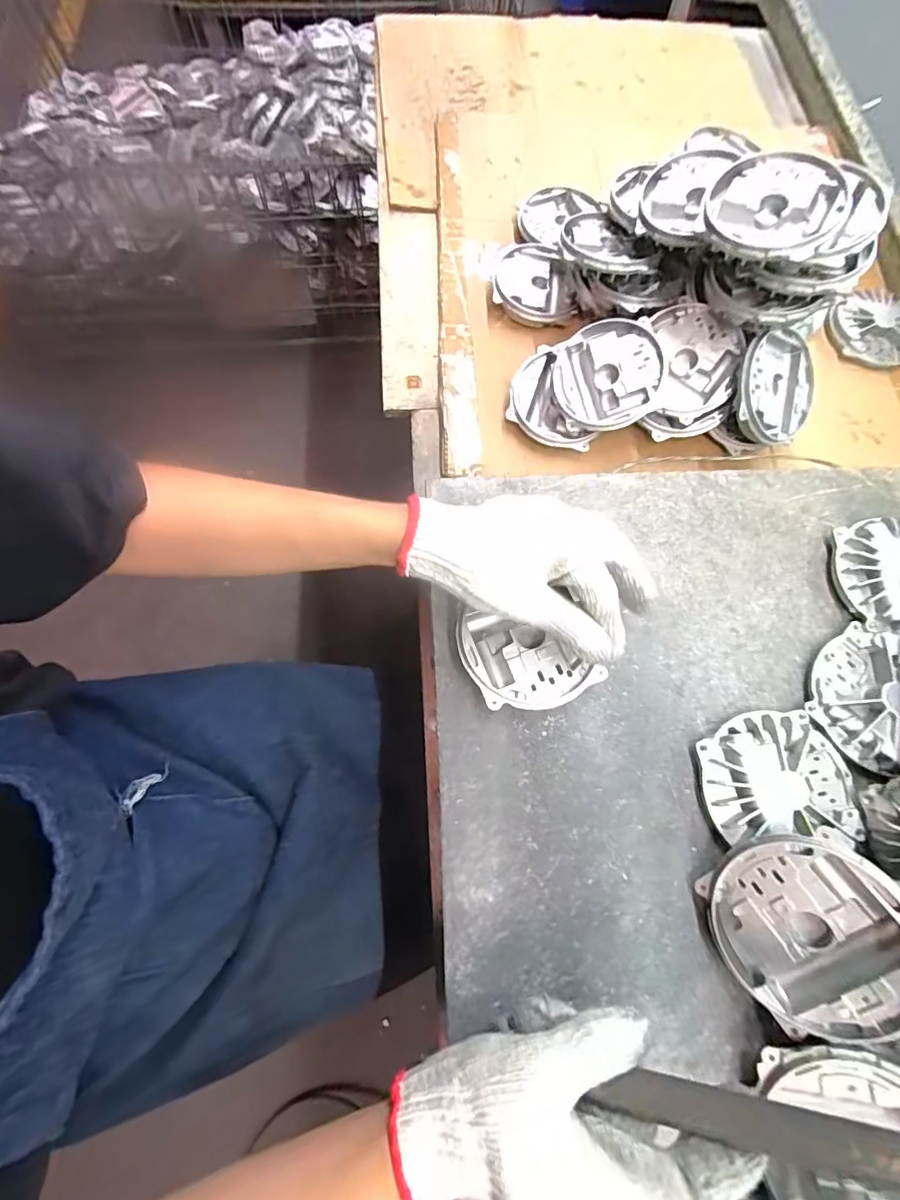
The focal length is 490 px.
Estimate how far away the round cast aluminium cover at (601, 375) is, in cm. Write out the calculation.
Endpoints: (551, 375), (666, 375)
True size ≈ 11.6 cm
Size in the image = 666 − 551 = 115 px
Depth = focal length × true size / size in the image = 490 × 11.6 / 115 = 49.4 cm
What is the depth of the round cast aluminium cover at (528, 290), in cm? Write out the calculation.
Endpoints: (490, 285), (575, 285)
True size ≈ 10.0 cm
Size in the image = 575 − 490 = 85 px
Depth = focal length × true size / size in the image = 490 × 10.0 / 85 = 57.6 cm
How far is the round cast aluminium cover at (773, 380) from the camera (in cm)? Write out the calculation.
Endpoints: (783, 329), (763, 446)
True size ≈ 12.0 cm
Size in the image = √((783 − 763)² + (446 − 329)²) = 119 px
Depth = focal length × true size / size in the image = 490 × 12.0 / 119 = 49.4 cm
